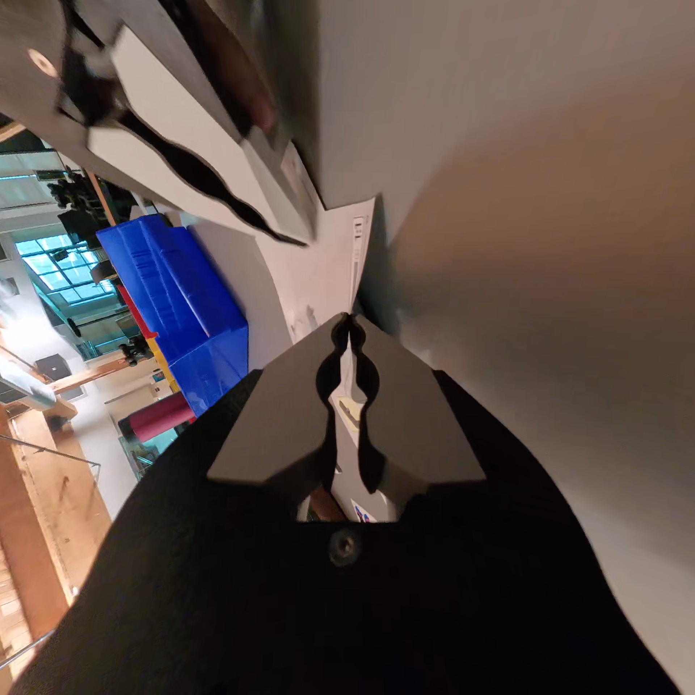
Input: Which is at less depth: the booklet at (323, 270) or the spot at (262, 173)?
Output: The spot at (262, 173).
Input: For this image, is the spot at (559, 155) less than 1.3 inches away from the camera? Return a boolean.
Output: False
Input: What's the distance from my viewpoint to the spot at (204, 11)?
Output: ~102 millimeters.
